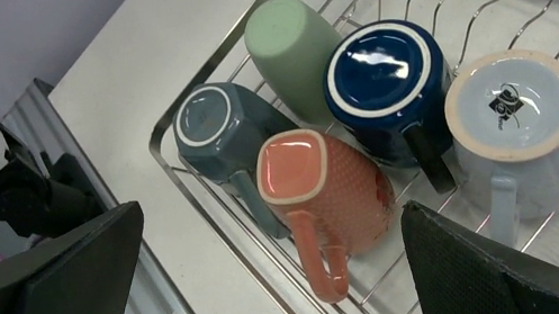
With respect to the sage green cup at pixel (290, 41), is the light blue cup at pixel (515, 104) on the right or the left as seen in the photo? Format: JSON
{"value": "right"}

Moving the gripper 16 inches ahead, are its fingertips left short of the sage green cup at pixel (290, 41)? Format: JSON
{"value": false}

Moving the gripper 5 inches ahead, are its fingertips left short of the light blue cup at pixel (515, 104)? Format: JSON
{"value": false}

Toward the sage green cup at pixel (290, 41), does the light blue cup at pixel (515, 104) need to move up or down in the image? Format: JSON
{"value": "up"}

